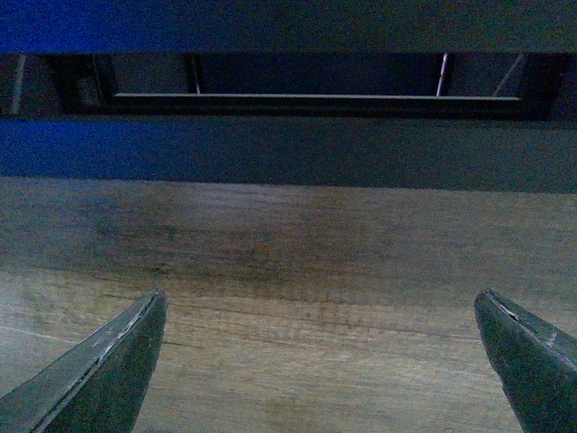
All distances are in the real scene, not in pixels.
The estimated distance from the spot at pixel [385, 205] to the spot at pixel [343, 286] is six centimetres.
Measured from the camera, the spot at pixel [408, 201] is nineteen centimetres away.
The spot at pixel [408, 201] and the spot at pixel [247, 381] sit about seventeen centimetres from each other.
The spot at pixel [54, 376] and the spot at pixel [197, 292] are sixteen centimetres apart.
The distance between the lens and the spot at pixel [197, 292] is twenty-three centimetres.
